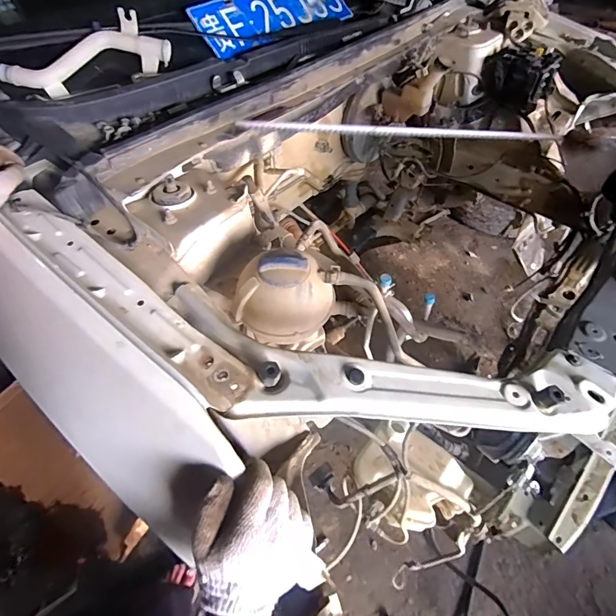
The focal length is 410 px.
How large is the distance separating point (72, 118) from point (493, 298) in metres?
1.746

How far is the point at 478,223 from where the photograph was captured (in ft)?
6.817

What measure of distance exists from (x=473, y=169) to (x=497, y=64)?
328 millimetres

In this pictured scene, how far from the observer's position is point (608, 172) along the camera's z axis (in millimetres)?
687

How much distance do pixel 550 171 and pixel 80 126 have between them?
132.3cm

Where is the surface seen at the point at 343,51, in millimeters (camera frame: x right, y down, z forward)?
(80, -571, 829)

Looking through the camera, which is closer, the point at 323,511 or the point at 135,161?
the point at 135,161

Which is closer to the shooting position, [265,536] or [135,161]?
[265,536]

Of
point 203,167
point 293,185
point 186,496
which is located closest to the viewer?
point 186,496

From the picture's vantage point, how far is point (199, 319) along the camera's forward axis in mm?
554

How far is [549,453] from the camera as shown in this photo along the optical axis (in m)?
0.705

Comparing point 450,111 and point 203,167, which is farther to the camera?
point 450,111

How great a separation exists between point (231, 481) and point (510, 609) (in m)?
1.253

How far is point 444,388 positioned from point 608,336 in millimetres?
285

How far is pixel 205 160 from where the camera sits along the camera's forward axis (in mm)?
744

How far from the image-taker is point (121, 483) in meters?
0.519

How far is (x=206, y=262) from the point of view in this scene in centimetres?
66.7

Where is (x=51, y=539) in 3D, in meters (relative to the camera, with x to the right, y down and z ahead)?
(-0.787, 0.694, 1.367)

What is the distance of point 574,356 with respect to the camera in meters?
0.570

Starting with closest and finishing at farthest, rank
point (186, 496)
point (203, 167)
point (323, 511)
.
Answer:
1. point (186, 496)
2. point (203, 167)
3. point (323, 511)

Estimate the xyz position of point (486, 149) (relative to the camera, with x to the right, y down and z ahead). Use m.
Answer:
(0.597, -0.535, 1.287)

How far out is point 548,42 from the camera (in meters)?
1.156

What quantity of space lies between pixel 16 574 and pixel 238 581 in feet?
4.300
